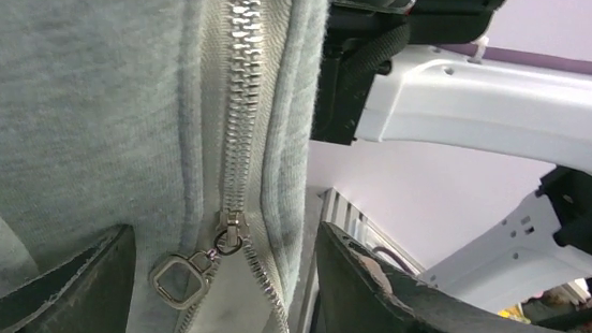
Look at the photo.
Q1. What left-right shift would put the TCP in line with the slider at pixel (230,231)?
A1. 0.002 m to the right.

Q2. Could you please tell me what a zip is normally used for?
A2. It is used to fasten and unfasten two edges of fabric.

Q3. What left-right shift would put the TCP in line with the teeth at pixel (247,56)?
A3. 0.006 m to the right.

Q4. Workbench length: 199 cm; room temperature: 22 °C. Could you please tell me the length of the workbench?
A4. 199 cm

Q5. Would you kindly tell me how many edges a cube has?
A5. A cube has 12 edges.

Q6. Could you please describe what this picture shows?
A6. It is a close-up of grey fabric with a partly open metal zip, with dark gripper fingers at the bottom edge and white and black robotic equipment on the right.

